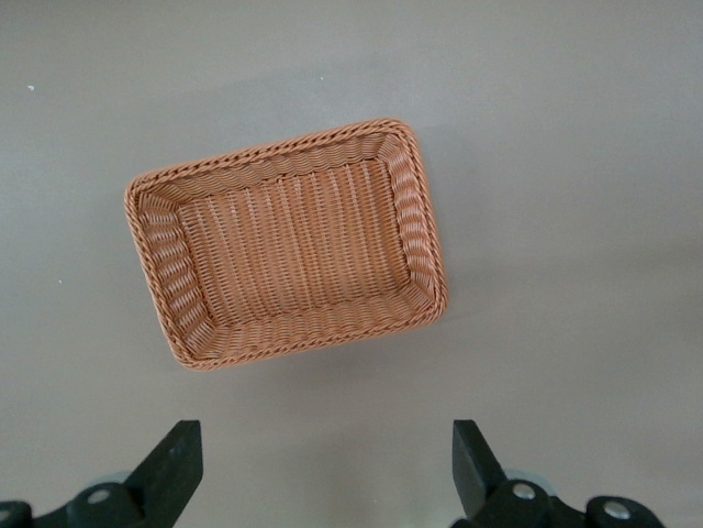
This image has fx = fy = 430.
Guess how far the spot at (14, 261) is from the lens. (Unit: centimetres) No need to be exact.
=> 56 centimetres
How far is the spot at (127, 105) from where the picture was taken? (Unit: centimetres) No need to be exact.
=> 52 centimetres
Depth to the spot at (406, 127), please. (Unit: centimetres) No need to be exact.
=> 47 centimetres
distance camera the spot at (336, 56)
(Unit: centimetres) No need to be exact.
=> 51 centimetres
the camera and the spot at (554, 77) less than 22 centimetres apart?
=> No
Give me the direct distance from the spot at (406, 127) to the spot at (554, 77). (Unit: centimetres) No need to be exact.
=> 21 centimetres
